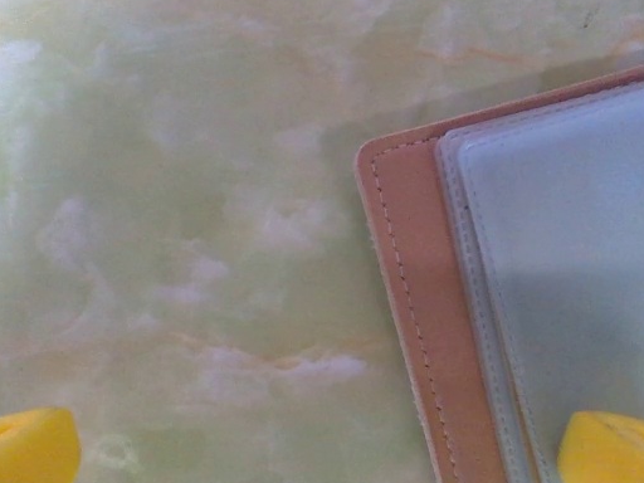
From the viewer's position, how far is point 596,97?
103mm

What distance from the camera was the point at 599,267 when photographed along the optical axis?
3.87 inches

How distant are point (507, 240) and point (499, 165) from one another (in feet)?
0.05

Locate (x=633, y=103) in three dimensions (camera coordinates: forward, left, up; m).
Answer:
(0.101, -0.063, 0.028)

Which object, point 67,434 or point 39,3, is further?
point 39,3

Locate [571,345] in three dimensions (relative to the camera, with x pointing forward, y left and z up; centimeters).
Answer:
(9.9, -5.0, -2.1)

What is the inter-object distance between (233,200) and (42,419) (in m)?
0.05

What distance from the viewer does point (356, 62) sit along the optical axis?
0.11m

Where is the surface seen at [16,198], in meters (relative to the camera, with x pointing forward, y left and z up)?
(0.108, 0.068, 0.010)

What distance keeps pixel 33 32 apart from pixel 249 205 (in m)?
0.06

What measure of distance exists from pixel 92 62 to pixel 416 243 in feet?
0.27

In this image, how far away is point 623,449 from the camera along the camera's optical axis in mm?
77

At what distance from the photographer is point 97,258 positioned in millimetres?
107

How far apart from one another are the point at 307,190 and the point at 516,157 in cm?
4.3

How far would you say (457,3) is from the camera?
0.11 m

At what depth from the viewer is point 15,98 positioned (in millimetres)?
110

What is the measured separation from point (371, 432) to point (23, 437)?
64mm

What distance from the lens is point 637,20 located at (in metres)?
0.10

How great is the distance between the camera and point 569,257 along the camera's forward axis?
0.10m
